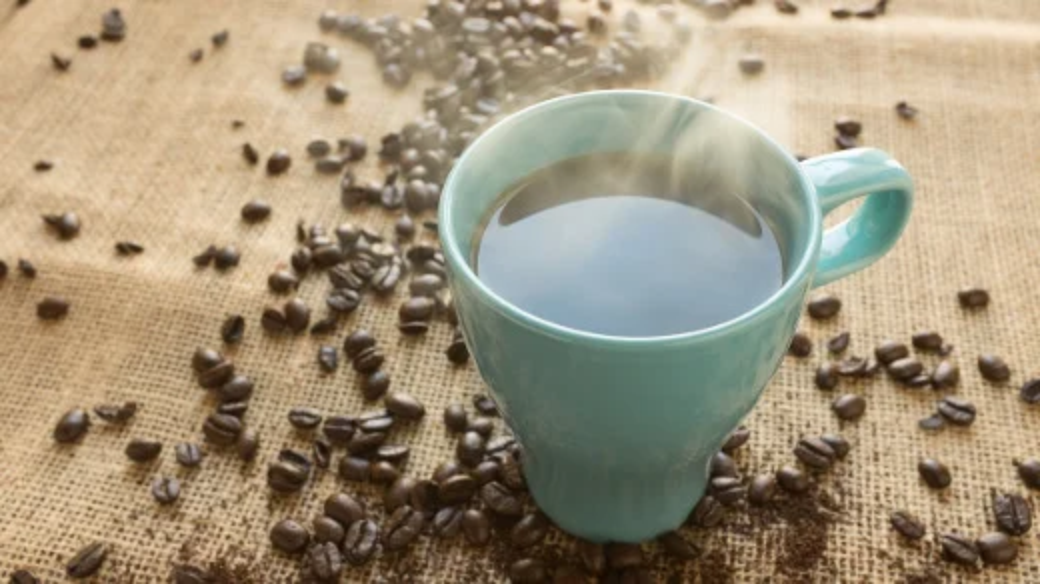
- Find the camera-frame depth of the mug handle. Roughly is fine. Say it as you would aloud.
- eighteen inches
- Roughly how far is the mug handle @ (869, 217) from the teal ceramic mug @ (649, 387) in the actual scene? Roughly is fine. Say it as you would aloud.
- three inches
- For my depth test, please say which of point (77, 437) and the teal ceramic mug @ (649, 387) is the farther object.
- point (77, 437)
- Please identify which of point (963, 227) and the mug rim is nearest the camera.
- the mug rim
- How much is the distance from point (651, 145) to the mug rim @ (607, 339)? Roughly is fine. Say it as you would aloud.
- three inches
